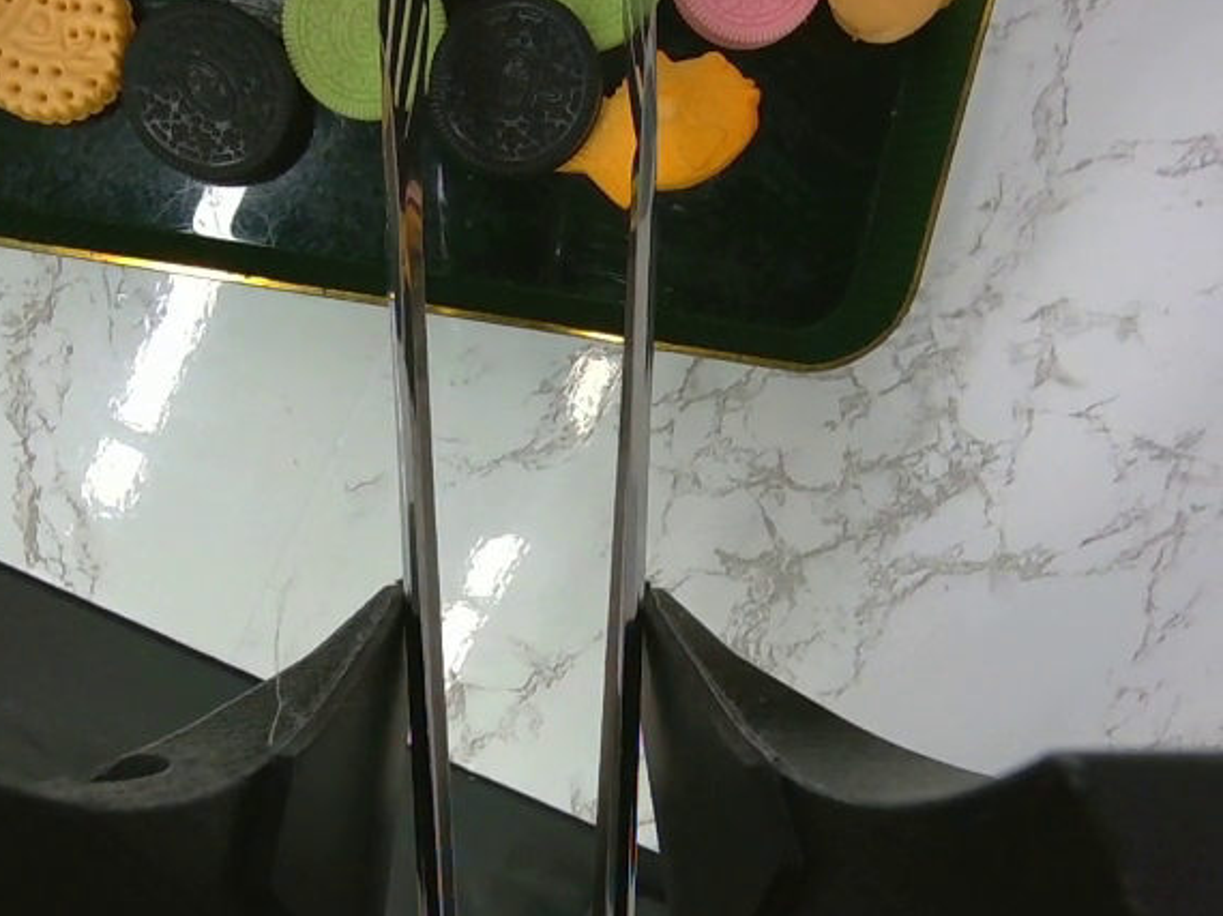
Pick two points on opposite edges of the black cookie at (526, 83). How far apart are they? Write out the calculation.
Actual span ≈ 4.5 cm
Endpoints: (430, 83), (601, 83)
Span in the image = 601 - 430 = 171 px
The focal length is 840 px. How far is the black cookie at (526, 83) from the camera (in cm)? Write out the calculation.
Distance from the camera = focal length · actual span / span in the image = 840 · 4.5 / 171 = 22.1 cm
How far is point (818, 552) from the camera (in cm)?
28.6
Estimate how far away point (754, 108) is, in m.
0.229
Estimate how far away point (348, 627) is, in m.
0.122
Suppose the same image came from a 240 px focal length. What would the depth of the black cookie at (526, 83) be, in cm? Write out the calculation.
Distance from the camera = focal length · actual span / span in the image = 240 · 4.5 / 171 = 6.3 cm
